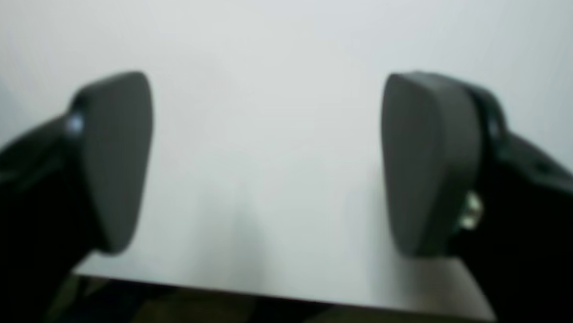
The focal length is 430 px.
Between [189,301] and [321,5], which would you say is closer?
[321,5]

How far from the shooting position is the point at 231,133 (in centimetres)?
18.4

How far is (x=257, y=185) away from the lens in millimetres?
186

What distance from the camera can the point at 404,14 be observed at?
151 millimetres

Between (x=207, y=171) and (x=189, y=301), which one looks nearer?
(x=207, y=171)

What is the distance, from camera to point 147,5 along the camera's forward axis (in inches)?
7.18

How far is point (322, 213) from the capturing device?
17.9 centimetres

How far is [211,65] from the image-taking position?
0.18 meters

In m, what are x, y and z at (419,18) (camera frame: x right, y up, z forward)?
(0.046, 0.050, 0.149)

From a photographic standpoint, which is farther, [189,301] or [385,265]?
[189,301]

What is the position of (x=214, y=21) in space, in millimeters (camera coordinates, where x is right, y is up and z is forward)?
(-30, 58, 174)

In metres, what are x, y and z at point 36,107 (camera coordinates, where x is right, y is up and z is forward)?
(-0.129, 0.028, 0.217)

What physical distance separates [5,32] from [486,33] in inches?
8.78

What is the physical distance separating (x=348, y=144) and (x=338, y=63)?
3.1 cm

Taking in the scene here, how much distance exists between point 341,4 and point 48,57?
14.7 centimetres

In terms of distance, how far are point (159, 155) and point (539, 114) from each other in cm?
15.2

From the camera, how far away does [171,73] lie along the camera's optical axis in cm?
18.7

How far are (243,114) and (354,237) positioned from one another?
6.7 centimetres

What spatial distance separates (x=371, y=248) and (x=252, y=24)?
10.1 centimetres

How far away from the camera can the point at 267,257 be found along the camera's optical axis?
0.632 ft

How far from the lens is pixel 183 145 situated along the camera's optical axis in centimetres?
19.3
